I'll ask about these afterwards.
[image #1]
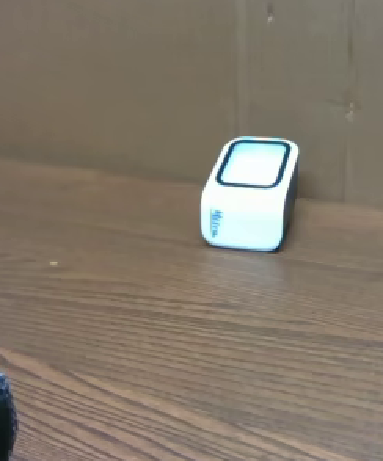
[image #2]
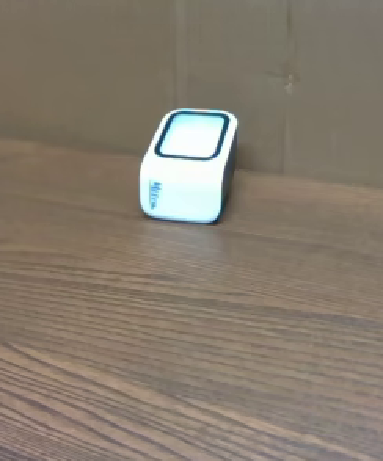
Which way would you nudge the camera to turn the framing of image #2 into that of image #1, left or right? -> Left.
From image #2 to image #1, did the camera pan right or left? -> Left.
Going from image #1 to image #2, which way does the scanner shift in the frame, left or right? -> Left.
